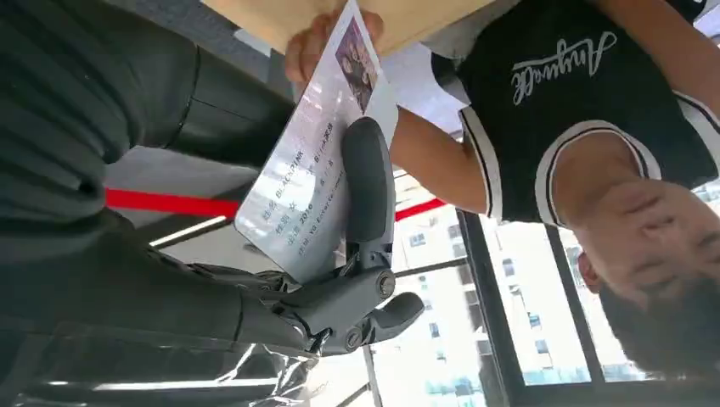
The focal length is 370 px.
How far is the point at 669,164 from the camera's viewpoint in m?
0.528

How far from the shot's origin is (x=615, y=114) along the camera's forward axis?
559mm

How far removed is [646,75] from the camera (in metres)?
0.550

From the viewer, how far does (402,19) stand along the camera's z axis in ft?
1.764

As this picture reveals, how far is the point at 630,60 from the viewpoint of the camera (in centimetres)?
56.3

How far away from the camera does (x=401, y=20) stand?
54.2 centimetres

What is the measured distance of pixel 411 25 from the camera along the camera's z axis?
1.834ft

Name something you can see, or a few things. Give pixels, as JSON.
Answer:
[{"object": "card", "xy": [311, 160]}]

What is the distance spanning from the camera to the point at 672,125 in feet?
1.729
